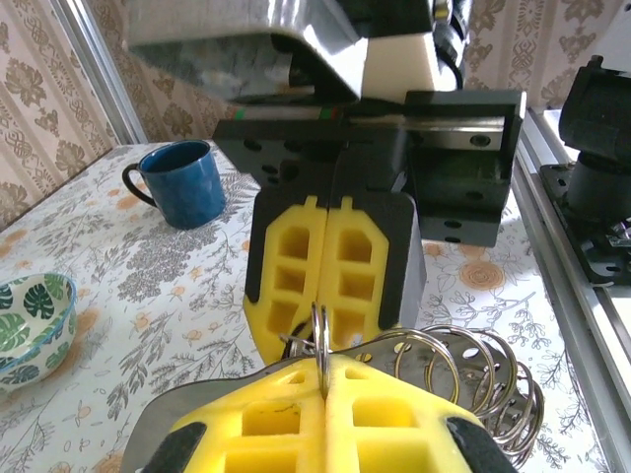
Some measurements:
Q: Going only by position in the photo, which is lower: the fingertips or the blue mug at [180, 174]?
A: the fingertips
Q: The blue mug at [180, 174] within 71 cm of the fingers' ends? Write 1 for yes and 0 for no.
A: 1
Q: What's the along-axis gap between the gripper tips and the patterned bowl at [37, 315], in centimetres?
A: 23 cm
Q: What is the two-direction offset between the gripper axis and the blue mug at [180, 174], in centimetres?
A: left by 16 cm / down by 6 cm
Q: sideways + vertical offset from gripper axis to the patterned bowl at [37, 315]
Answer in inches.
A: left by 11 in / down by 6 in
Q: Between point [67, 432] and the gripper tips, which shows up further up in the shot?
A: the gripper tips
